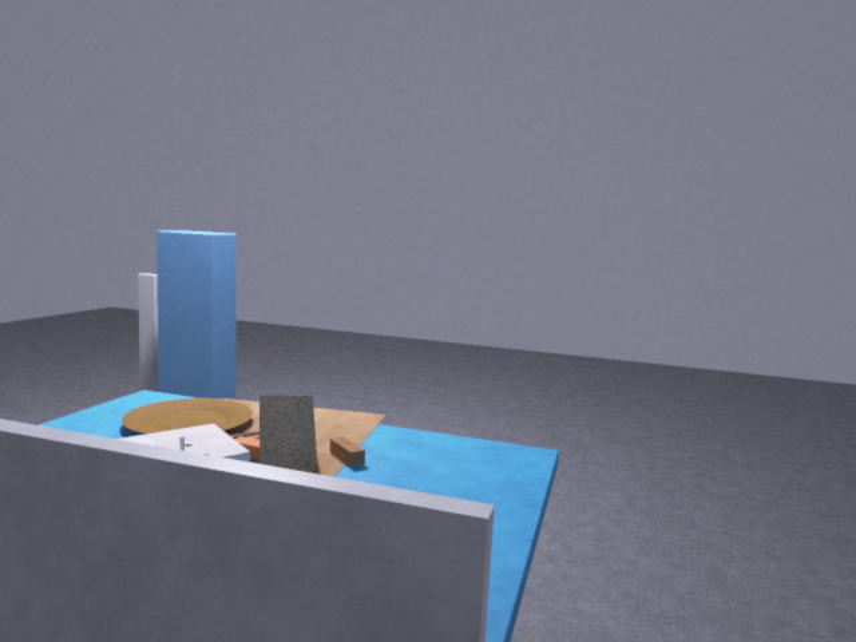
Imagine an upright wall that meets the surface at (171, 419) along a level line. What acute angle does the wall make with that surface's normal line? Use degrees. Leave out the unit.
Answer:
1
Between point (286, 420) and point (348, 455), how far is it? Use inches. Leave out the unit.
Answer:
5.7
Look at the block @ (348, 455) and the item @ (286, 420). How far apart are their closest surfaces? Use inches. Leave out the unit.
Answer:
1.1
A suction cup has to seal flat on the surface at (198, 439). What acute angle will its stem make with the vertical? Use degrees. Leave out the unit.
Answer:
0
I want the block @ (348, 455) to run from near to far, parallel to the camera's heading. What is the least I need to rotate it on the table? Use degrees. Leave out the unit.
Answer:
35
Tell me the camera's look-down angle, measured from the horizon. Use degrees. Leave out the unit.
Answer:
9
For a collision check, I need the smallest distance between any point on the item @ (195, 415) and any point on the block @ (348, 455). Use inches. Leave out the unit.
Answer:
7.4
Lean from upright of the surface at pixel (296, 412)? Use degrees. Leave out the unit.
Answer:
0
